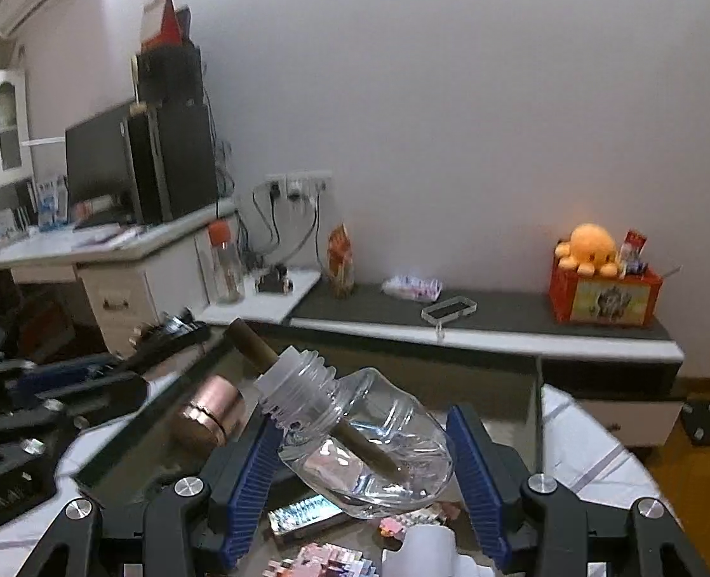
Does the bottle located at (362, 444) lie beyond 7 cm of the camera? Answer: yes
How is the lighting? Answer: Dim and rather soft
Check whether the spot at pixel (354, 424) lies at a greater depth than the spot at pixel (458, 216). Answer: no
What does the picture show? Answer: A gripper holding a clear plastic bottle over an open bin in a room with a desk and a low cabinet.
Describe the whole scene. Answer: A gripper with blue pads holds a clear plastic bottle, with a brown stick visible at it, above an open bin of small items. Behind it are a desk with a monitor and black computer equipment, and a low cabinet with a red box and an orange plush toy. The wall is plain and pale, with cables plugged into outlets.
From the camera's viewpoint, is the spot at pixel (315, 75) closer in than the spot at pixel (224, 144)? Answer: yes
